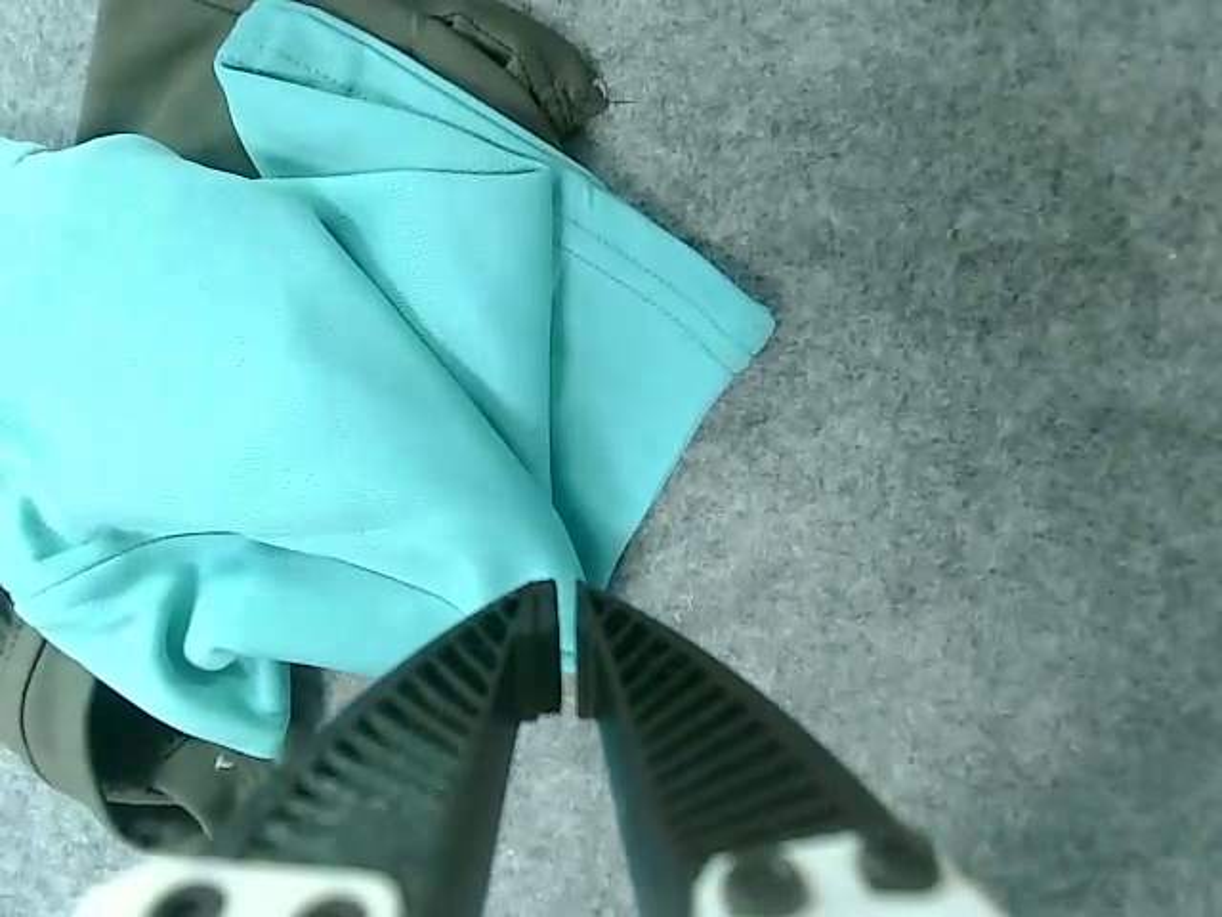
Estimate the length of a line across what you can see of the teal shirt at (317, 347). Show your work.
Actual size ≈ 15.3 cm
Edge pixels: (112, 687), (469, 97)
Size in the image = √((469 − 112)² + (687 − 97)²) = 690 px
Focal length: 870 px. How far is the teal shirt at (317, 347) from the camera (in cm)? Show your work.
Distance = focal length × actual size / size in the image = 870 × 15.3 / 690 = 19.3 cm
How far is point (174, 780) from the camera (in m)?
0.210
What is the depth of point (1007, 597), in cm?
23.8
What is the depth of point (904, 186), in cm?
21.1
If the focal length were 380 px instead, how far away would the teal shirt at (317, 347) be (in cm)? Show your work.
Distance = focal length × actual size / size in the image = 380 × 15.3 / 690 = 8.4 cm
